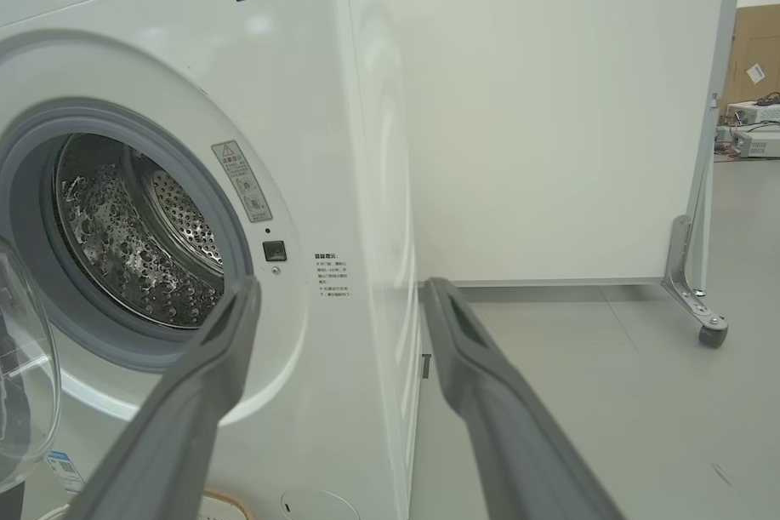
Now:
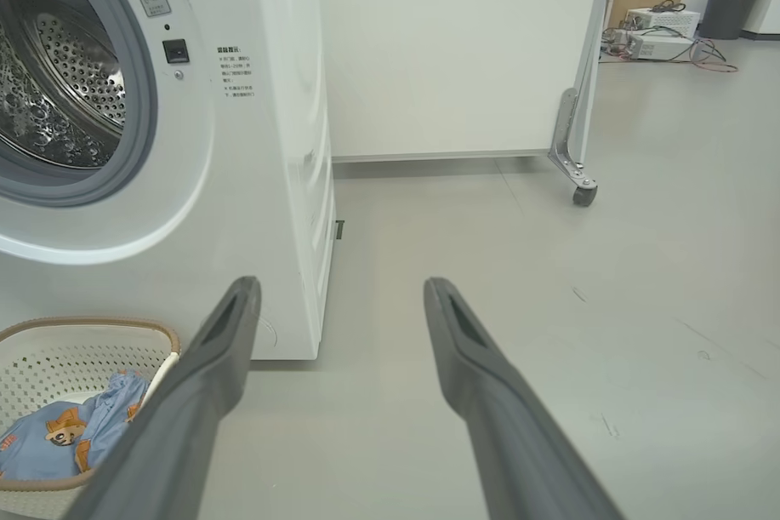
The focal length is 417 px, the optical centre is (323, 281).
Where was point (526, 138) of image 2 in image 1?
[634, 266]
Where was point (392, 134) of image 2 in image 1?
[481, 261]
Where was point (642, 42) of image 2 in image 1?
[751, 141]
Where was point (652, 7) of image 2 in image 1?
[756, 100]
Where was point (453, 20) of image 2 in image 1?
[545, 154]
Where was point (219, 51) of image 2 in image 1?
[316, 257]
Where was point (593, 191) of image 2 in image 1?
[723, 331]
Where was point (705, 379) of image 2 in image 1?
out of view
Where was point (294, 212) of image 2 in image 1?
[386, 399]
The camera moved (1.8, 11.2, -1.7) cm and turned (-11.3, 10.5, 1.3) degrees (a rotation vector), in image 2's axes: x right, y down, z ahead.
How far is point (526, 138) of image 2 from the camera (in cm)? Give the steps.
Same point in image 1: (634, 266)
Lens distortion: small
Without the rotation = (634, 266) rotated by (11.3, -10.5, -1.3) degrees = (533, 182)
Shift in y = 182 − 138 = 44 px
Pixels from centre = 182 − 281 = -99 px
Depth = (focal length × move down − pixels from centre × move ahead) / shift = (417 × 11.2 − (-99) × (-1.7)) / 44 = (4670.4 − 168.3) / 44 = 4502.1 / 44 = 102.3 cm
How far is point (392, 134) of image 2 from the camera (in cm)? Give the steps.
Same point in image 1: (481, 261)
Lens distortion: small
Without the rotation = (481, 261) rotated by (11.3, -10.5, -1.3) degrees = (400, 177)
Shift in y = 177 − 134 = 43 px
Pixels from centre = 177 − 281 = -104 px
Depth = (focal length × move down − pixels from centre × move ahead) / shift = (417 × 11.2 − (-104) × (-1.7)) / 43 = (4670.4 − 176.8) / 43 = 4493.6 / 43 = 104.5 cm
